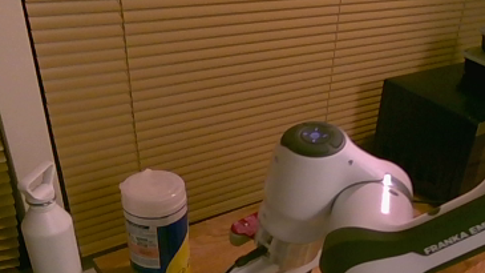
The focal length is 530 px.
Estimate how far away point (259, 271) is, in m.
0.665
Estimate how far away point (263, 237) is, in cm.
66.0
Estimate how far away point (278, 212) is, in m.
0.618
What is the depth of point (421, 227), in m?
0.517
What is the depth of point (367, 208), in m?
0.568
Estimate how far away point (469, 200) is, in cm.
50.4
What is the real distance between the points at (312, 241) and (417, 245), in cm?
16.7
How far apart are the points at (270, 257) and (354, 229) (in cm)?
15.8
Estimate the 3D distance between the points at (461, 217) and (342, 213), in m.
0.134
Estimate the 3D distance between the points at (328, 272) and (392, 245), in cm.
7.7
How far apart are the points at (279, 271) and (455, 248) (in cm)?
26.3
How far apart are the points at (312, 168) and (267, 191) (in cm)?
7.7
